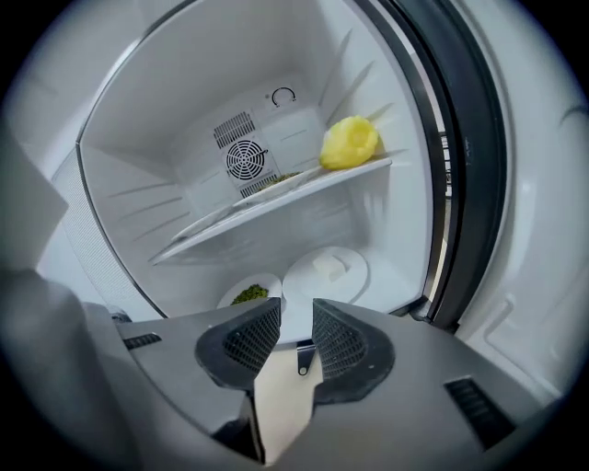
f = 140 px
- Estimate how far from the lens the shelf located at <275, 200> is. Answer in cm.
- 13.3 cm
- Let me know the depth of the plate located at <327, 269>. Answer in cm.
- 23.2 cm
- In three-dimensional space, how far apart are point <179, 153> and the plate located at <327, 269>, in cm?
- 40.5 cm
- Give me the range from the camera to point <179, 153>. Answer in cm.
- 23.7 cm
- Range to point <341, 174>, in cm?
- 12.3 cm
- Depth estimate for point <364, 283>, please. Answer in cm.
- 19.4 cm
- point <410, 227> or point <340, 213> nearer to camera
- point <410, 227>
- From where this photo was taken, how far away is point <248, 113>, in cm?
- 22.3 cm
